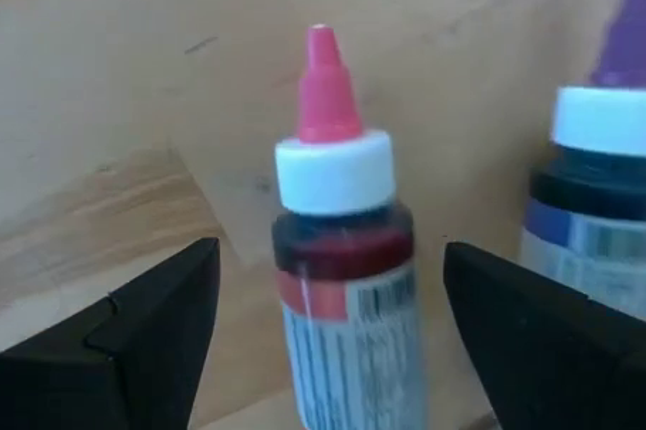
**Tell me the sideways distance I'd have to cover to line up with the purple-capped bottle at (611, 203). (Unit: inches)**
Right 2.4 inches

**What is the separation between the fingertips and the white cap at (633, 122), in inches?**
Approximately 2.9 inches

